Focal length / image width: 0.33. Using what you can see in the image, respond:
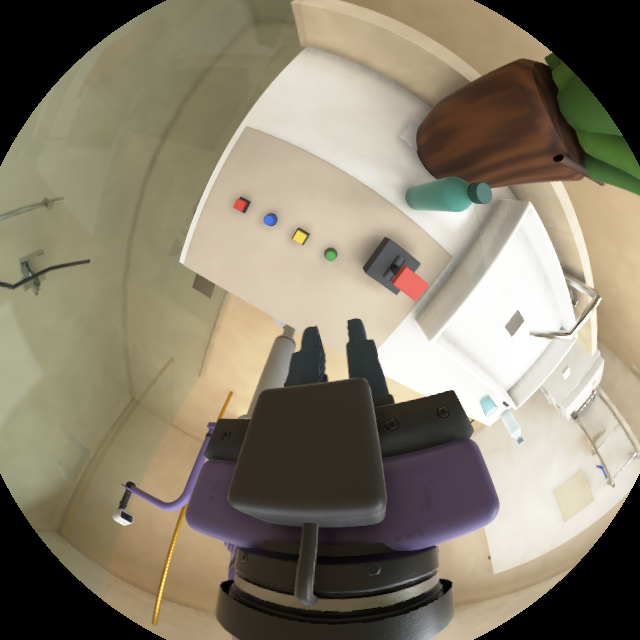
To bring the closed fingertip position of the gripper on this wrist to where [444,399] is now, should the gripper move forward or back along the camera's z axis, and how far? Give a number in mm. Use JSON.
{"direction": "back", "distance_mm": 96}

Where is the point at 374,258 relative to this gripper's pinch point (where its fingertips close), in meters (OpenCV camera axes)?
(0.101, -0.141, 0.264)

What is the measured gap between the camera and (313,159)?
37.3 cm

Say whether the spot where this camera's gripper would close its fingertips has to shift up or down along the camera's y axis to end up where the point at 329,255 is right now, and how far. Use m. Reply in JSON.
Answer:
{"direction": "up", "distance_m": 0.156}

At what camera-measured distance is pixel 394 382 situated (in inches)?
70.69

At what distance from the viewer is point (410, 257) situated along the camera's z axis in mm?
407

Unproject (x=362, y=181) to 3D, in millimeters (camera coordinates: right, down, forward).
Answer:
(93, -304, 395)

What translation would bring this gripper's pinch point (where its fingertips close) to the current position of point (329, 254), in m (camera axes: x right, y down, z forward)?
(0.009, -0.158, 0.298)

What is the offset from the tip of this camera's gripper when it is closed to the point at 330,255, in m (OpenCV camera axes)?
(0.011, -0.156, 0.299)

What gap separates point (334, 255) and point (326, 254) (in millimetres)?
18

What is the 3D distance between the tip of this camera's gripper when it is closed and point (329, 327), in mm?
411

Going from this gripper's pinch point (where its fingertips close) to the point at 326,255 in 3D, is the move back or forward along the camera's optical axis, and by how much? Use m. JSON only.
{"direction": "forward", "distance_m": 0.299}

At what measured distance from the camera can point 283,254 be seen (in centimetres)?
48.0

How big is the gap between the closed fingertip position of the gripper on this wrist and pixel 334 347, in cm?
44.6

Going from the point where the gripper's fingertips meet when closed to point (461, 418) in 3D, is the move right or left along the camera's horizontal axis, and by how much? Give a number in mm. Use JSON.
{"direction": "right", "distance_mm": 33}

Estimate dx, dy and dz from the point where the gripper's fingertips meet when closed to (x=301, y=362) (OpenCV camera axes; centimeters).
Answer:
(-2.2, 1.0, -4.1)

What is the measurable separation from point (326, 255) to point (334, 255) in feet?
0.058

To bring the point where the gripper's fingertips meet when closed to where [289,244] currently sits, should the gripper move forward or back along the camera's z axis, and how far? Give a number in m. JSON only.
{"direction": "forward", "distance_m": 0.311}

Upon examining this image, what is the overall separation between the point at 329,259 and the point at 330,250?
0.020m

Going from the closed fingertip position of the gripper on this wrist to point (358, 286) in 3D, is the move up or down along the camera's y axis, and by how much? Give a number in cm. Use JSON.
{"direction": "up", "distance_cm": 9.5}
